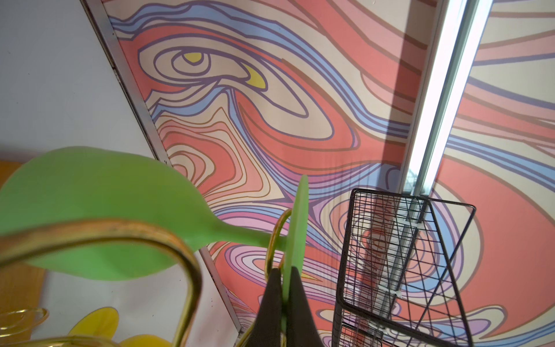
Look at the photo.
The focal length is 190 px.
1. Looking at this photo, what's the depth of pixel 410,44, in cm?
Depth: 21.0 centimeters.
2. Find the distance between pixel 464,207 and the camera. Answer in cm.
The depth is 27.7 centimeters.
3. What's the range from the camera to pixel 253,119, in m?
0.323 meters from the camera.
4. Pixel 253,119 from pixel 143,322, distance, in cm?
Around 44.5 centimeters.
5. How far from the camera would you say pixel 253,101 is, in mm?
The depth is 306 millimeters.
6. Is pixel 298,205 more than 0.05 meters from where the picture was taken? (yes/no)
Yes.
